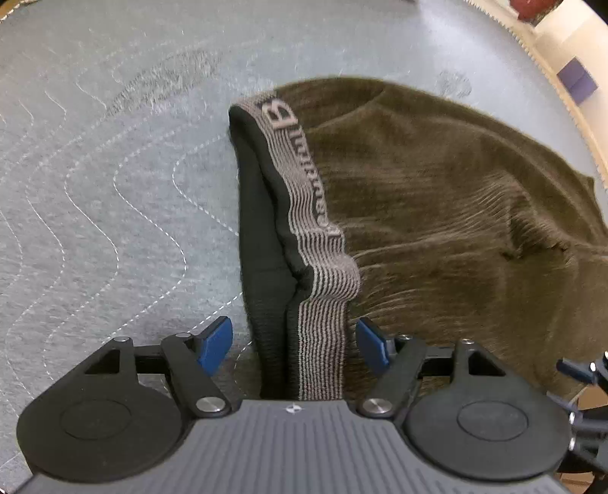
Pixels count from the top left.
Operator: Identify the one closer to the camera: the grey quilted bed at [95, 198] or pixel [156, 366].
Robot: pixel [156, 366]
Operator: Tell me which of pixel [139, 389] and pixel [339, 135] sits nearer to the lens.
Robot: pixel [139, 389]
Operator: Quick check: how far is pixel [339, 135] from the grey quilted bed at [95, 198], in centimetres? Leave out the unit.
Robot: 20.7
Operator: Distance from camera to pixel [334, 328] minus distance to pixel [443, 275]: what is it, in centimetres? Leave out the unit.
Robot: -3.6
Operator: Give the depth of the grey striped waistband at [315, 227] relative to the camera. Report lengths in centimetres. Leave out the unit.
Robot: 18.6
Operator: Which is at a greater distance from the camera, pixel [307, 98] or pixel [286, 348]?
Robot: pixel [307, 98]
